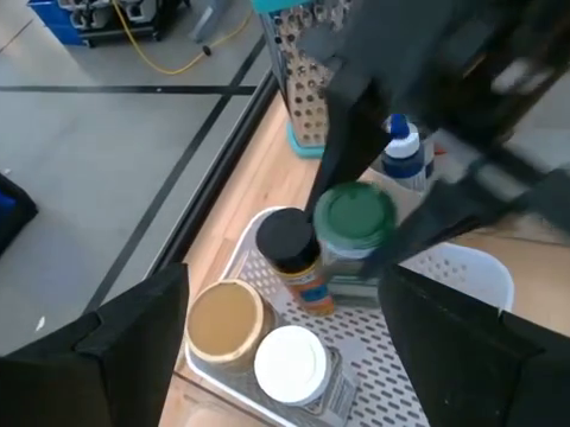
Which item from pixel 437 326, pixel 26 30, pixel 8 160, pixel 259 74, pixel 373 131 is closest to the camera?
pixel 437 326

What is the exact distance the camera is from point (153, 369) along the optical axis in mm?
77

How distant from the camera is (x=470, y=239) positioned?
13.88 inches

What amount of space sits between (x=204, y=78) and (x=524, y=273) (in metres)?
2.254

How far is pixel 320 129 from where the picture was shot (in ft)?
1.432

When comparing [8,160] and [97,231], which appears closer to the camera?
[97,231]

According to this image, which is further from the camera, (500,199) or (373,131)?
(373,131)

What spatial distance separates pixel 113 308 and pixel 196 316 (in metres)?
0.196

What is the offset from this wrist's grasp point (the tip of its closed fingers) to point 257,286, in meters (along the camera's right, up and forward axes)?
(-0.027, -0.047, 0.242)

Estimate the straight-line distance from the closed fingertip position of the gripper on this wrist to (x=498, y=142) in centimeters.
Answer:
12.5

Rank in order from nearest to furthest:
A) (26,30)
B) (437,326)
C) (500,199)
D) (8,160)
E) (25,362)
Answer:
(25,362) < (437,326) < (500,199) < (8,160) < (26,30)

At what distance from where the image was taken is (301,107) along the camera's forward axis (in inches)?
16.55

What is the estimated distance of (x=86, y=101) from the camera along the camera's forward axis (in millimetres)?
2636

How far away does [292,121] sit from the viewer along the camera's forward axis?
1.450ft

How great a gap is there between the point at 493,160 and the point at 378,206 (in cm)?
6.1

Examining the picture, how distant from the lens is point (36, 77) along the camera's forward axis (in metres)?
3.175

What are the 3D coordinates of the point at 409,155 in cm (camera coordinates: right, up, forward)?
(9.9, 4.6, 32.1)

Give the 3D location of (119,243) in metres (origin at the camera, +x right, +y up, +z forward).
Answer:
(-0.778, -0.142, 1.739)

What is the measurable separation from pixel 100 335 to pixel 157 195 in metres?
1.886

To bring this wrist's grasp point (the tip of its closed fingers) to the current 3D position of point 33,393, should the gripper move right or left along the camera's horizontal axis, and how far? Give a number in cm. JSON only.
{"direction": "left", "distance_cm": 2.9}

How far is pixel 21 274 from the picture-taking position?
5.983ft

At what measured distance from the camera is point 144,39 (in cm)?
286.0

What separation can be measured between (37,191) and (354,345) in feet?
8.036

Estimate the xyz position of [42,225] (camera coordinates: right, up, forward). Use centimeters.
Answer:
(-133.8, -6.9, 199.8)

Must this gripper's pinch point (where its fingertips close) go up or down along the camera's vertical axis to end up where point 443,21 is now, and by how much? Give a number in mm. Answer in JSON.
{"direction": "up", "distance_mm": 79}

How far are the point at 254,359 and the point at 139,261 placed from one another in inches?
60.38
